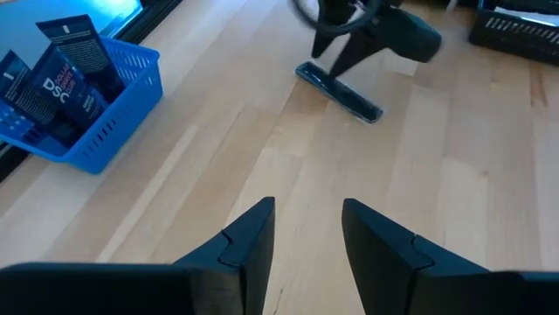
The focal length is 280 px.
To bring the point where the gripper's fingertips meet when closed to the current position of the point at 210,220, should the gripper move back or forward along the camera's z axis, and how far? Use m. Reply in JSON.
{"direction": "forward", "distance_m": 0.162}

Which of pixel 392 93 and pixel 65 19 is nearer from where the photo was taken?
pixel 65 19

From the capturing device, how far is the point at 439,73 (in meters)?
0.37

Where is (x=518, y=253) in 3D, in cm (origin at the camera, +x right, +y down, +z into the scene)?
(21.6, 8.5, 25.5)

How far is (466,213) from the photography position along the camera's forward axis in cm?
27.5

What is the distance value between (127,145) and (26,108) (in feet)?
0.30

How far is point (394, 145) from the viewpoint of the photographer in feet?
1.03

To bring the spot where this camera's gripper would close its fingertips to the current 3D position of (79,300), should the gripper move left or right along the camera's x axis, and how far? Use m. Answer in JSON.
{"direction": "left", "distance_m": 0.036}

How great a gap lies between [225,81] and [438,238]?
299mm

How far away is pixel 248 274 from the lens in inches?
2.42

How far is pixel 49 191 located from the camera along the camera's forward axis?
0.944 ft

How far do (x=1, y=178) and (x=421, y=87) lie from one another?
49.2 cm

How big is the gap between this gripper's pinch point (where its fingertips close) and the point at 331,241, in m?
0.17

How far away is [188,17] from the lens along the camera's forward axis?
43.9 cm

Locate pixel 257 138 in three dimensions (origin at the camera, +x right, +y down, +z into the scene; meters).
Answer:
(-0.028, -0.024, 0.321)

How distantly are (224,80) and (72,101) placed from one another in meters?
0.17

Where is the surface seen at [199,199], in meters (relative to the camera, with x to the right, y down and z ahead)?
(-0.083, 0.040, 0.283)

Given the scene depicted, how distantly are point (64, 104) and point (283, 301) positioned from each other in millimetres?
266

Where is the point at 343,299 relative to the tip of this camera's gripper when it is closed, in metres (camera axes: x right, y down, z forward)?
(0.042, 0.098, 0.127)

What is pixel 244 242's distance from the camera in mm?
68

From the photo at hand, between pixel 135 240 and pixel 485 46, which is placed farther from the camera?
pixel 485 46

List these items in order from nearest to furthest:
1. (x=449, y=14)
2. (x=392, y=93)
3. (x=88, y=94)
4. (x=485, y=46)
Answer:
(x=88, y=94), (x=392, y=93), (x=485, y=46), (x=449, y=14)

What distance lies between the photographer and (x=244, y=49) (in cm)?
40.0

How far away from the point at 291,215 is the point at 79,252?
0.649 feet

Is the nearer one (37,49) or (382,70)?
(37,49)

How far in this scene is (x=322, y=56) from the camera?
1.285 ft

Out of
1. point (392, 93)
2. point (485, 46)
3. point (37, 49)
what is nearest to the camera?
point (37, 49)
